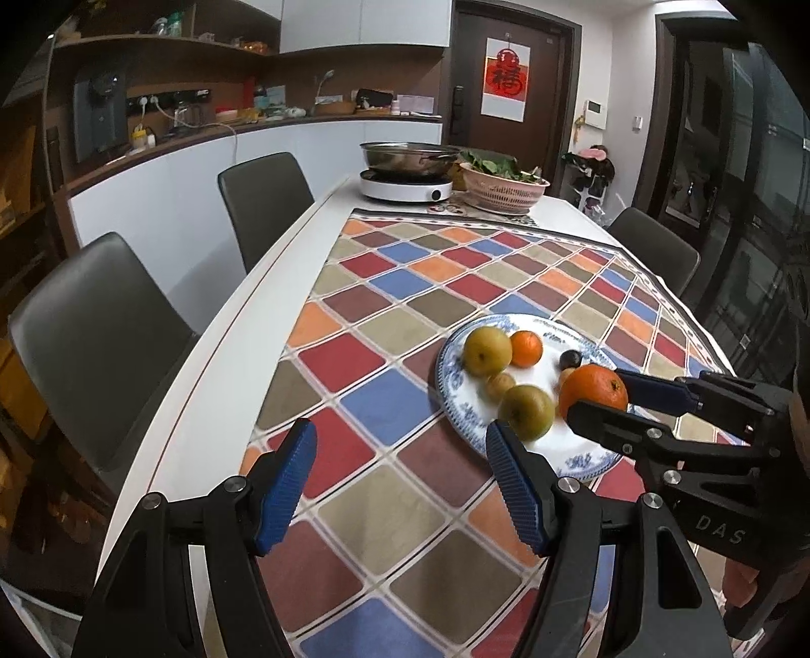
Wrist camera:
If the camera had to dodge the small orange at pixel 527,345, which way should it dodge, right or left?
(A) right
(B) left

B

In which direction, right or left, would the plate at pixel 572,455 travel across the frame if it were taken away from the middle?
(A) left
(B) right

B

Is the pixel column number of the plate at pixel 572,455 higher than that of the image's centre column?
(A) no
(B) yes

B

